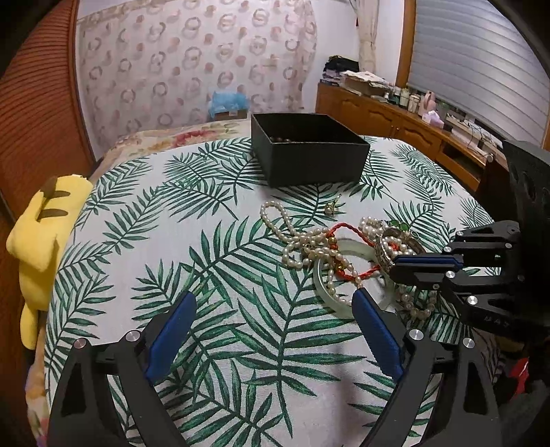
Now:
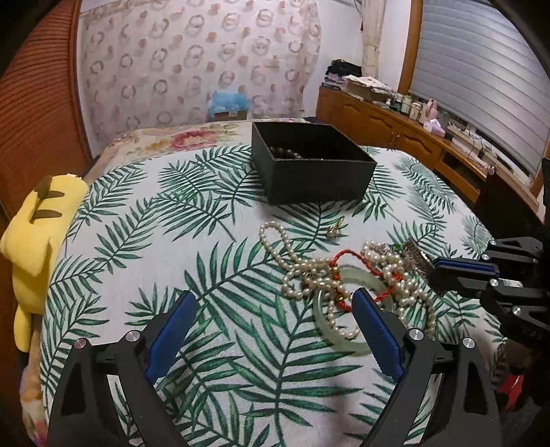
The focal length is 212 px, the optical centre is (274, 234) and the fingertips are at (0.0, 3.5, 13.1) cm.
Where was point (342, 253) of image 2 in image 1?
[339, 226]
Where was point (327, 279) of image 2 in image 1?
[325, 248]
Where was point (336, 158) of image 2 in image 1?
[331, 141]
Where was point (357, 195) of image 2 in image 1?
[353, 178]
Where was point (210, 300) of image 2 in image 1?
[214, 272]
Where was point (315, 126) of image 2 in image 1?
[311, 115]
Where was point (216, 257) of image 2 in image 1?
[219, 234]
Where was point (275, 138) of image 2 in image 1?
[274, 129]
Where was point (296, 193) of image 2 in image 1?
[295, 175]
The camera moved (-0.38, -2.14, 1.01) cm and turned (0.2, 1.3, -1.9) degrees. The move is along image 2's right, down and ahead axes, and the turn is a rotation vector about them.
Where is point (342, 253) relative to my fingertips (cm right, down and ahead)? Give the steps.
Match in image 1: (339, 226)
Lens distortion: small
Without the rotation = (339, 226) rotated by (-0.2, -1.3, 1.9) degrees = (334, 229)
Parallax in y = 229 - 253 = -24 px
Pixels from centre = 229 - 234 = -5 px
Depth = (focal length * move down - pixels from centre * move ahead) / parallax = (212 * (-2.14) - (-5) * 1.01) / (-24) = (-453.68 - (-5.05)) / (-24) = -448.63 / (-24) = 18.7 cm
Right of the camera ≈ 6.2 cm
Down from the camera ≈ 1.8 cm
From the fingertips = (right, down, depth) - fingertips = (6.2, 1.8, 18.7) - (0.0, 3.5, 13.1) = (6.2, -1.7, 5.6) cm
Between the fingers? no
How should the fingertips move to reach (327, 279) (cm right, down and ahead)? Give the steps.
Match in image 1: (325, 248)
Lens distortion: small
Without the rotation = (325, 248) rotated by (-0.2, -1.3, 1.9) degrees = (319, 250)
Parallax in y = 250 - 279 = -29 px
Pixels from centre = 250 - 234 = 16 px
Depth = (focal length * move down - pixels from centre * move ahead) / parallax = (212 * (-2.14) - 16 * 1.01) / (-29) = (-453.68 - 16.16) / (-29) = -469.84 / (-29) = 16.2 cm
Right of the camera ≈ 4.1 cm
Down from the camera ≈ 3.6 cm
From the fingertips = (right, down, depth) - fingertips = (4.1, 3.6, 16.2) - (0.0, 3.5, 13.1) = (4.1, 0.1, 3.1) cm
Between the fingers? no
